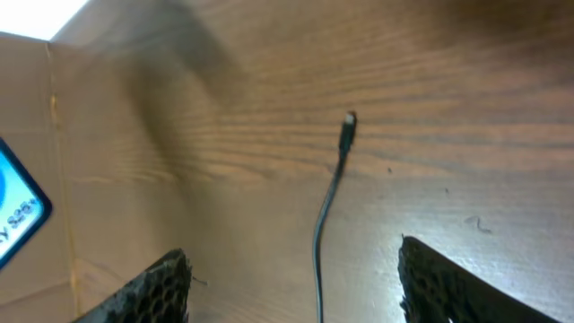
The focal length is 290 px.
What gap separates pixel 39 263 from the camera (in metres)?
0.691

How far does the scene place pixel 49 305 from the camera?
0.702m

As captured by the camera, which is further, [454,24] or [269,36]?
[269,36]

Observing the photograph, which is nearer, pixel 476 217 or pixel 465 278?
pixel 465 278

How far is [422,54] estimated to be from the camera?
21.0 cm

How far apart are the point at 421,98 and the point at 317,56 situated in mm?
99

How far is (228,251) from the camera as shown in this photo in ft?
1.182

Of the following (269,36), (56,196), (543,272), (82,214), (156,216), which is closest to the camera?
(543,272)

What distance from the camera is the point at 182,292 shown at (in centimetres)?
8.5

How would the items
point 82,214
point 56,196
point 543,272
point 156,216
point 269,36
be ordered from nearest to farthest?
point 543,272 → point 269,36 → point 156,216 → point 82,214 → point 56,196

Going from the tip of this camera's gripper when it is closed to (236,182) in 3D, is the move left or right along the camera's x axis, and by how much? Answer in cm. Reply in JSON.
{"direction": "left", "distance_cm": 5.6}

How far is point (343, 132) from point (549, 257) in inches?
6.21

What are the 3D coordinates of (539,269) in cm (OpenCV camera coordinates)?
(15.9, 6.9, 18.0)

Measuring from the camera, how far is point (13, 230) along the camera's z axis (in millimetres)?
194

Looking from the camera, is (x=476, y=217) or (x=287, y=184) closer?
(x=476, y=217)

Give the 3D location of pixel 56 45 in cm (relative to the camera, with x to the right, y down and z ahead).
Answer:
(-54.3, -27.2, 68.5)

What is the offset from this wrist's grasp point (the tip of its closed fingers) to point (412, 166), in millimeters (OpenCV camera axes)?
(97, -30, 126)

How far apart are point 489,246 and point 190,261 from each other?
36.0 centimetres

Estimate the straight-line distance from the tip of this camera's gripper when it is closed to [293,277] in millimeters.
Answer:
223

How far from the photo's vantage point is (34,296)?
682 millimetres

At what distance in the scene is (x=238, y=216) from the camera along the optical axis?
34.4 centimetres

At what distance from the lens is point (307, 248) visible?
11.31 inches

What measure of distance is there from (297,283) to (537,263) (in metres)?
0.197

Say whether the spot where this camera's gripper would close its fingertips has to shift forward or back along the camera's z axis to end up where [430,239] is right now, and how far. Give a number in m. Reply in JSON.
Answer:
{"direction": "forward", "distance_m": 0.123}

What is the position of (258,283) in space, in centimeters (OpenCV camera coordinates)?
(-2.9, 14.2, 33.3)

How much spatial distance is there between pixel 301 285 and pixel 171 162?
0.253 m

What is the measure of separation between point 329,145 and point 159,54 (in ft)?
0.999
